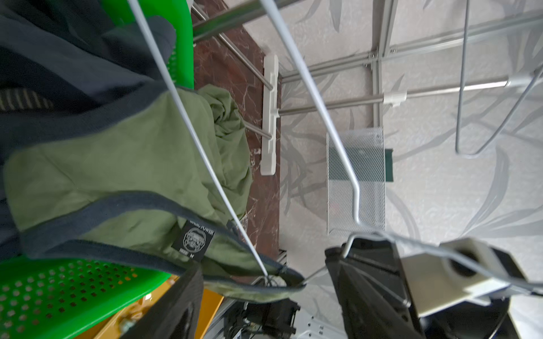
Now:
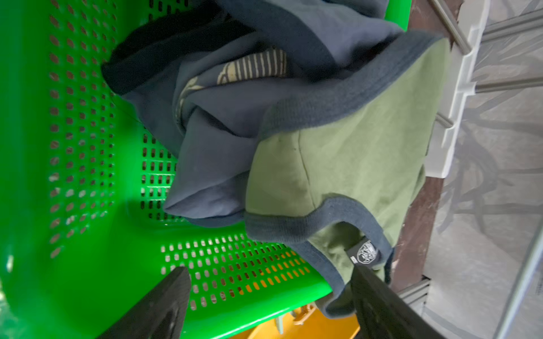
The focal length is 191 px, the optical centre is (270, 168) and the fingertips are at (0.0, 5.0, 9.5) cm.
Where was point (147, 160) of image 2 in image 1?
out of view
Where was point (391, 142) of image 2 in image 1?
[166, 149]
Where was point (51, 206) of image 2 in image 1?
out of view
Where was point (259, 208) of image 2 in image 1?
[29, 221]
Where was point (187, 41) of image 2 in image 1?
out of view
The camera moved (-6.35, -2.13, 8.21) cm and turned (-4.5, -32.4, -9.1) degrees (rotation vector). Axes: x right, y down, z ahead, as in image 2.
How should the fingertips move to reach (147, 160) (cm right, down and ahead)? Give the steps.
Match in image 1: out of view, so can't triangulate
Estimated depth ≈ 17.3 cm
Right of the camera = (x − centre x) × depth / focal length = (147 − 270) × 17.3 / 191 = -11.1 cm
Down from the camera = (y − centre y) × depth / focal length = (160 − 168) × 17.3 / 191 = -0.7 cm
Offset = (right, down, depth) − fingertips = (-11.1, -0.7, 17.3) − (0.0, 5.0, 9.5) = (-11.1, -5.7, 7.8) cm
Between the fingers? no
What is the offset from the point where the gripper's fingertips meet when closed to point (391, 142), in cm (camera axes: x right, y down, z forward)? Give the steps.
Match in image 1: (166, 149)
Lens distortion: small
Without the rotation = (166, 149) rotated by (4.5, 32.4, 9.1) degrees = (287, 130)
Parallax in x = 287 − 391 = -104 px
Pixels from centre = 287 − 270 = 17 px
Depth = (focal length × move right − pixels from centre × move ahead) / parallax = (191 × (-6.35) − 17 × 8.21) / (-104) = (-1212.85 − 139.57) / (-104) = -1352.42 / (-104) = 13.0 cm
Right of the camera = (x − centre x) × depth / focal length = (391 − 270) × 13.0 / 191 = 8.2 cm
Down from the camera = (y − centre y) × depth / focal length = (142 − 168) × 13.0 / 191 = -1.8 cm
Offset = (right, down, depth) − fingertips = (8.2, -1.8, 13.0) − (0.0, 5.0, 9.5) = (8.2, -6.8, 3.5) cm
Between the fingers? no
